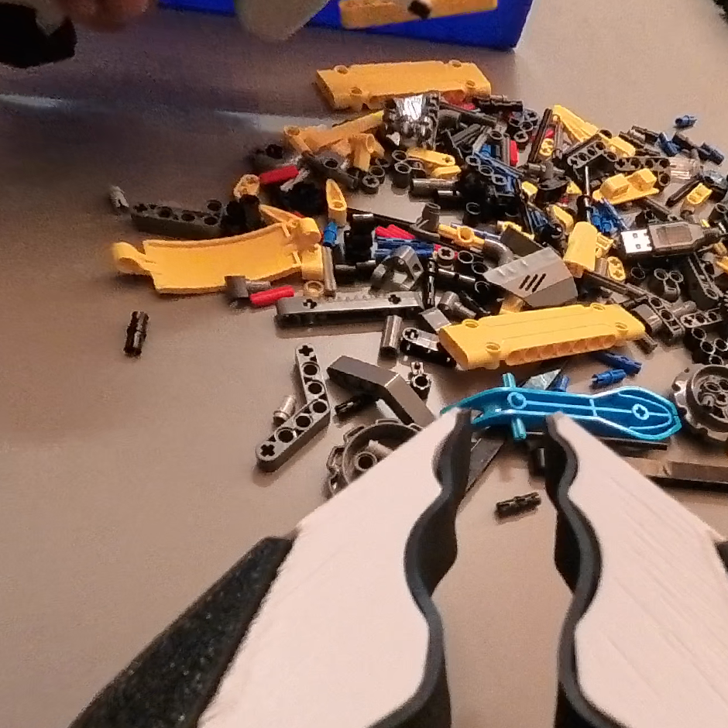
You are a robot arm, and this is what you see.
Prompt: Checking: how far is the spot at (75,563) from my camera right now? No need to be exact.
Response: 20 centimeters

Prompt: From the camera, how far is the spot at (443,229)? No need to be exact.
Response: 29 centimeters

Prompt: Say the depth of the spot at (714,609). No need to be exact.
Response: 7 centimeters

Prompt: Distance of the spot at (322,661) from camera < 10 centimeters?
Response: yes

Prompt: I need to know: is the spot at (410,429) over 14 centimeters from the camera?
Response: yes

